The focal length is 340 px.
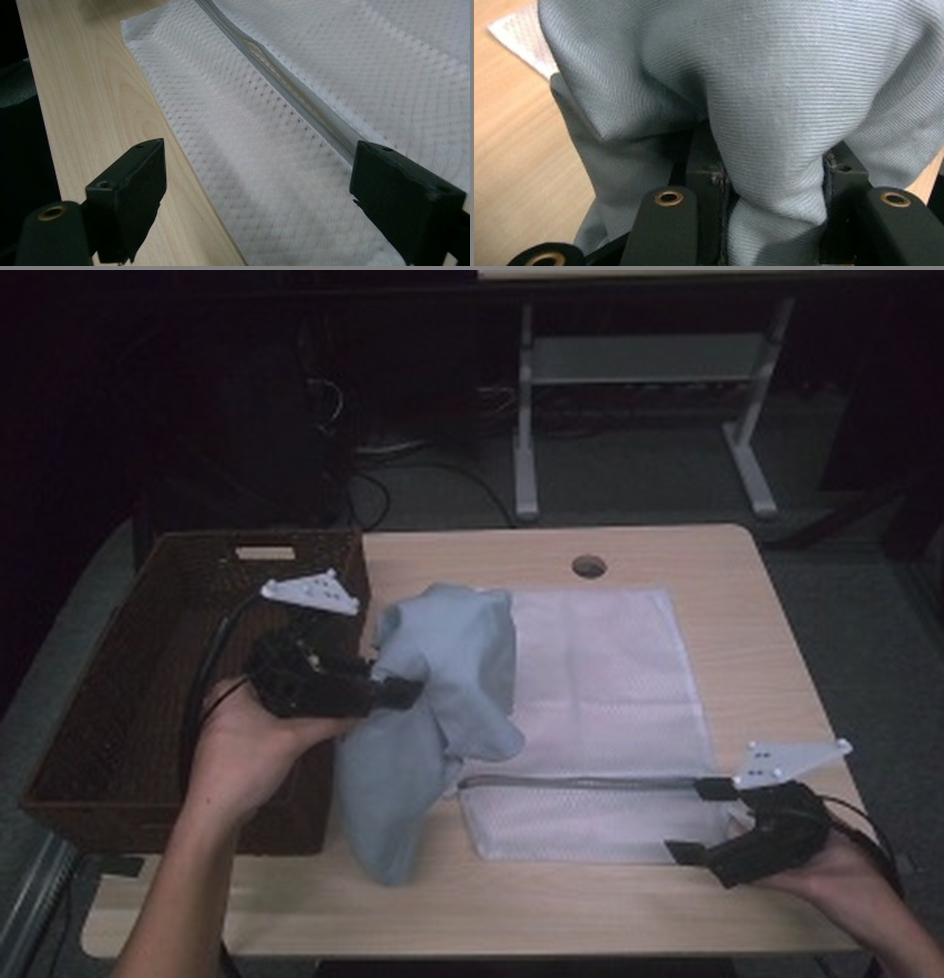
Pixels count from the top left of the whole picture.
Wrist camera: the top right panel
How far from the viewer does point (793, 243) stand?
0.262ft

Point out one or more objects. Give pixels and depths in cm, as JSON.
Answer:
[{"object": "cloth", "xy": [760, 77], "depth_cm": 6.8}]

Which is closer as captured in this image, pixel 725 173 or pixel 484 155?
pixel 725 173

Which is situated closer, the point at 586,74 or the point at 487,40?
the point at 586,74

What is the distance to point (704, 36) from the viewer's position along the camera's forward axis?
2.80 inches

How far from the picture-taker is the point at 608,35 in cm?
8.4

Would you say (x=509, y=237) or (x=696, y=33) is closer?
(x=696, y=33)

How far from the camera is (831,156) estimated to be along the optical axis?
0.265ft

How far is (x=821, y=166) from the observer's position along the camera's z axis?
3.07 inches

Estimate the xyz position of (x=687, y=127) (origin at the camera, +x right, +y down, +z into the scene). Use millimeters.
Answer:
(-6, -2, 99)

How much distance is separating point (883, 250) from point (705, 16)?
57 millimetres

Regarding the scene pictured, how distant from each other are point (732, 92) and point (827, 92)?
20mm

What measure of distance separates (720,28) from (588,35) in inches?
1.35

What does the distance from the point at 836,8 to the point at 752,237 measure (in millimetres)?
54

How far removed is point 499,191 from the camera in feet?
0.962

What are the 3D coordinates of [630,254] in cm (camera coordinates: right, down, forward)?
(-1.3, 2.0, 5.7)

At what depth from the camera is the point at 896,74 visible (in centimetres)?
8.1

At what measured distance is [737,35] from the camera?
68mm
